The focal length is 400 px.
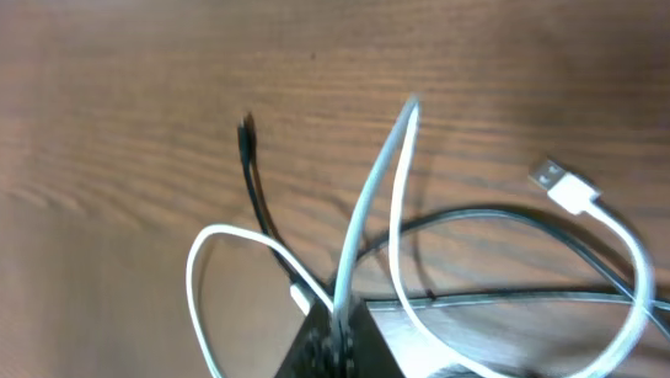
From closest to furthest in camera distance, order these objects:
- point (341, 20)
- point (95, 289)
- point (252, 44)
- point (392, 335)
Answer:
point (392, 335) < point (341, 20) < point (252, 44) < point (95, 289)

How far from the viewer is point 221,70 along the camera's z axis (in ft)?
0.947

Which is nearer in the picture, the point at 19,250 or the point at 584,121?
the point at 584,121

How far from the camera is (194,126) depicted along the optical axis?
0.972 feet

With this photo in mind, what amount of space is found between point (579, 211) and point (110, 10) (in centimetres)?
39.6

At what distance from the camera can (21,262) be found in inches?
15.21

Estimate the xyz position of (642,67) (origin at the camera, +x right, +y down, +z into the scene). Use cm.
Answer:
(13.7, -5.4, 18.0)

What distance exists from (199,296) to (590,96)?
26.4 cm

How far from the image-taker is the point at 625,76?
0.183m

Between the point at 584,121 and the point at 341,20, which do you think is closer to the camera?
the point at 584,121

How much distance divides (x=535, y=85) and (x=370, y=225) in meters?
0.111

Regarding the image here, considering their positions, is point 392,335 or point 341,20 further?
point 341,20

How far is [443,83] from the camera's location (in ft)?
0.716

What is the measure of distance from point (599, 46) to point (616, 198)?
0.072m

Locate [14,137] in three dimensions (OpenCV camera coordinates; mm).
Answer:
(-338, -54, 410)

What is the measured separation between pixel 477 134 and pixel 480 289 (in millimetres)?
79

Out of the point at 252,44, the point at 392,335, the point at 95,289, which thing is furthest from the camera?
the point at 95,289

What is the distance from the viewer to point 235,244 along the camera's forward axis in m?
0.271

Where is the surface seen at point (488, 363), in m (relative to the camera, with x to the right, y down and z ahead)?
(0.076, 0.087, 0.198)

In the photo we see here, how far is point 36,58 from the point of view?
40.2cm

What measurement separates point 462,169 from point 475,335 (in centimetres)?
8.5

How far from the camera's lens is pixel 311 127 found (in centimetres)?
25.2

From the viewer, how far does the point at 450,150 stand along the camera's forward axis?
0.701 ft
